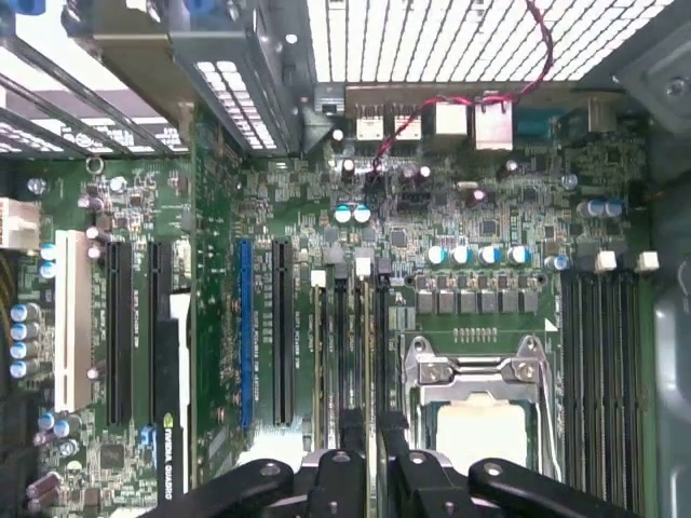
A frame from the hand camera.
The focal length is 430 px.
> How much more remote from the camera is point (622, 302) than point (129, 101)? (in inches) Digits only.
2.3
> Estimate how far from the lens point (663, 378) is. (in inches) Digits only.
8.3
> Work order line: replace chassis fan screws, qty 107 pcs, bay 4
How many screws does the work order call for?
107 pcs
> please estimate depth for the processor socket at (474, 398)
(in inches) Digits only.
8.1
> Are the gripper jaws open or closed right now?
They're closed, or nearly so, with the fingertips close together.
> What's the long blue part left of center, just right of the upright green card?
It's a blue expansion card slot.
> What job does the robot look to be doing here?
Installing or removing a RAM stick
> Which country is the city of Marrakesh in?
Marrakesh is in Morocco.
> Checking: how far is point (667, 198) from my camera right now? (in inches) Digits only.
8.0
